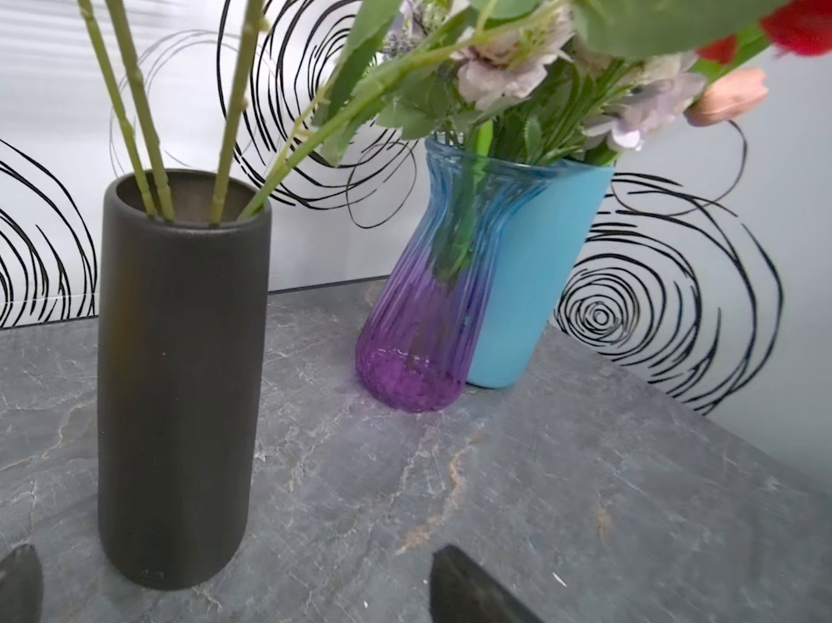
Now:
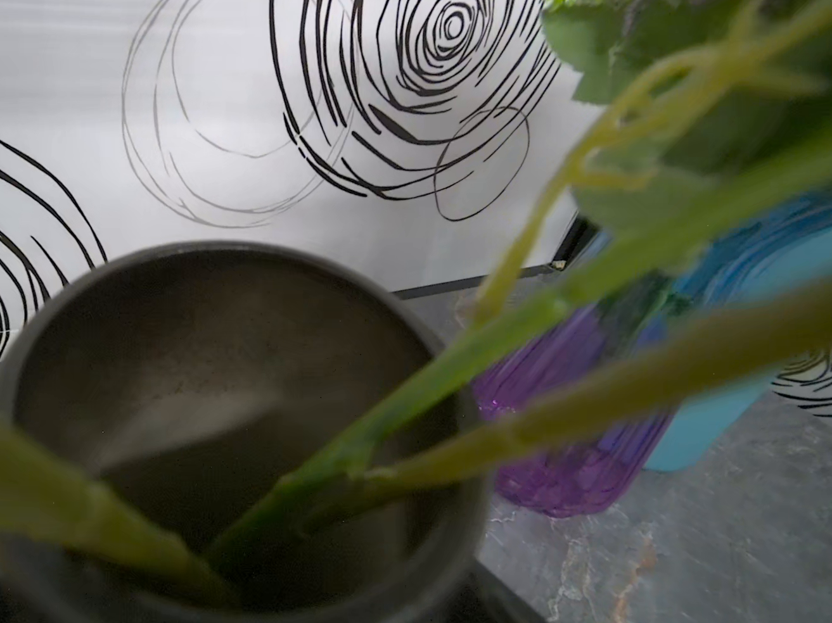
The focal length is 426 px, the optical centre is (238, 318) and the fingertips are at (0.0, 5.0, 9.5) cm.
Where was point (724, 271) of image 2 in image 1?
[487, 229]
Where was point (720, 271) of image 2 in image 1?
[485, 230]
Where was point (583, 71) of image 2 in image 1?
[405, 122]
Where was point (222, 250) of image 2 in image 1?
[179, 171]
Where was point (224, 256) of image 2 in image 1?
[180, 174]
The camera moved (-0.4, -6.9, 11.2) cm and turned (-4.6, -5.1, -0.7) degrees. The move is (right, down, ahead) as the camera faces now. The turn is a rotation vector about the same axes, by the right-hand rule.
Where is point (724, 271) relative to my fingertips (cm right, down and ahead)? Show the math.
Same point in image 1: (487, 229)
Lens distortion: small
Corrected for the turn = (487, 229) rotated by (4.6, 5.1, 0.7) degrees = (548, 190)
Disparity in x = 548 - 724 = -176 px
Pixels from centre = 548 - 238 = 310 px
Depth = (focal length * move right - pixels from centre * move ahead) / disparity = (426 * (-0.4) - 310 * 11.2) / (-176) = (-170.4 - 3472) / (-176) = -3642.4 / (-176) = 20.7 cm
Right of the camera = (x - centre x) * depth / focal length = (724 - 238) * 20.7 / 426 = 23.6 cm
Down from the camera = (y - centre y) * depth / focal length = (271 - 318) * 20.7 / 426 = -2.3 cm
From the fingertips = (right, down, depth) - fingertips = (23.6, -2.3, 20.7) - (0.0, 5.0, 9.5) = (23.6, -7.3, 11.2) cm
Would the fingertips close on that exact spot? no
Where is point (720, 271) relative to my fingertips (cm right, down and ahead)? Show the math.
Same point in image 1: (485, 230)
Lens distortion: small
Corrected for the turn = (485, 230) rotated by (4.6, 5.1, 0.7) degrees = (546, 191)
Disparity in x = 546 - 720 = -174 px
Pixels from centre = 546 - 238 = 308 px
Depth = (focal length * move right - pixels from centre * move ahead) / disparity = (426 * (-0.4) - 308 * 11.2) / (-174) = (-170.4 - 3449.6) / (-174) = -3620 / (-174) = 20.8 cm
Right of the camera: about 23.7 cm
Down from the camera: about -2.2 cm
From the fingertips = (right, down, depth) - fingertips = (23.7, -2.2, 20.8) - (0.0, 5.0, 9.5) = (23.7, -7.2, 11.3) cm
Would the fingertips close on that exact spot? no
